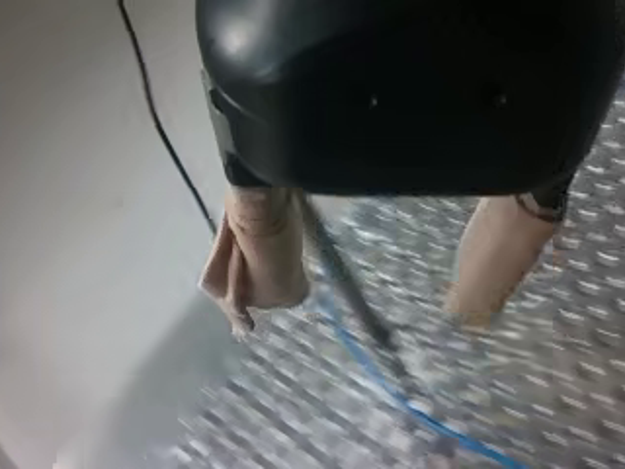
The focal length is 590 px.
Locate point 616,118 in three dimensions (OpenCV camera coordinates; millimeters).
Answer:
(183, -70, 351)

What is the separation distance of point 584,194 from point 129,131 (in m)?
0.346

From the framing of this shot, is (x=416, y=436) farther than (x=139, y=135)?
No

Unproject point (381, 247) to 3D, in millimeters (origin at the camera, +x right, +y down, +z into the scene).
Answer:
(41, 8, 352)

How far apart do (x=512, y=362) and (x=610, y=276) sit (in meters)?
0.069

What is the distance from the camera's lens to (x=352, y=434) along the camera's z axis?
0.300 m

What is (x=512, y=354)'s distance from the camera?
29.5 centimetres

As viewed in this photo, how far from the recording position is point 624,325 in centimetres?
28.6

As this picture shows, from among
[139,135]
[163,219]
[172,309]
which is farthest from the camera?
[139,135]

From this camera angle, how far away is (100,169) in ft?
1.576

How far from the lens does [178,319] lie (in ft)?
1.218

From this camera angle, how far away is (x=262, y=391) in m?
0.328

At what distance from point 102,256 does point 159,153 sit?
0.092m

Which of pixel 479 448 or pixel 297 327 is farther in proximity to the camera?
pixel 297 327

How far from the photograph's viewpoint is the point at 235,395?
1.086 ft

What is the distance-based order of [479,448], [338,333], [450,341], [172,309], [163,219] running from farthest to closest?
[163,219] → [172,309] → [338,333] → [450,341] → [479,448]

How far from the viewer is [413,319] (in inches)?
12.67

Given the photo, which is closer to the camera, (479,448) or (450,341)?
(479,448)

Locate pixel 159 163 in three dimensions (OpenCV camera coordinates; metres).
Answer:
(-0.115, -0.054, 0.459)

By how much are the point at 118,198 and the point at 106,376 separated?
142 millimetres

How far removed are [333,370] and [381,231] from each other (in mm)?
90

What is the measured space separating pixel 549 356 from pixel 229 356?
17.6 cm

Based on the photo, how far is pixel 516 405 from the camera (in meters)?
0.282
